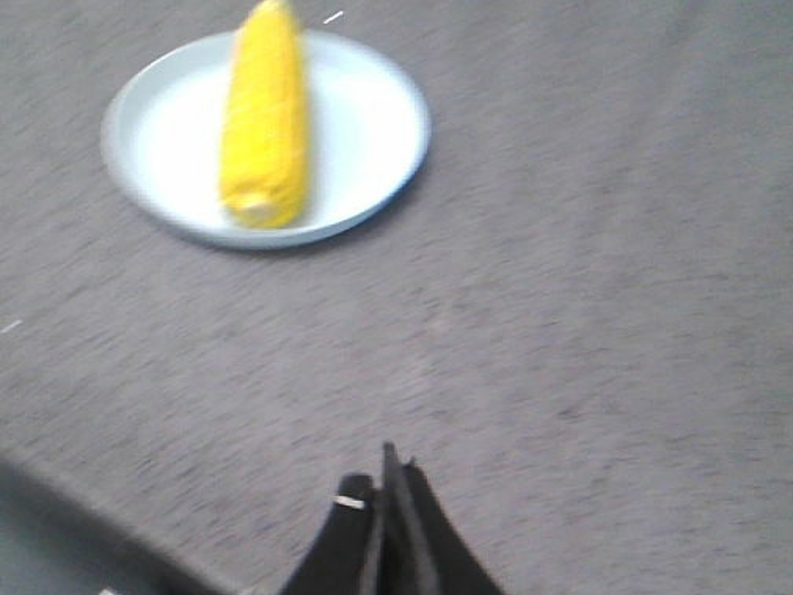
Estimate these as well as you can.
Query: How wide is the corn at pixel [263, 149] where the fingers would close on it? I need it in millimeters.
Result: 45
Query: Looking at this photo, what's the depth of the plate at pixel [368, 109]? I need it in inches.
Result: 19.6
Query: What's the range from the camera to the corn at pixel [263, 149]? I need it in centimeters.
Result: 40.3
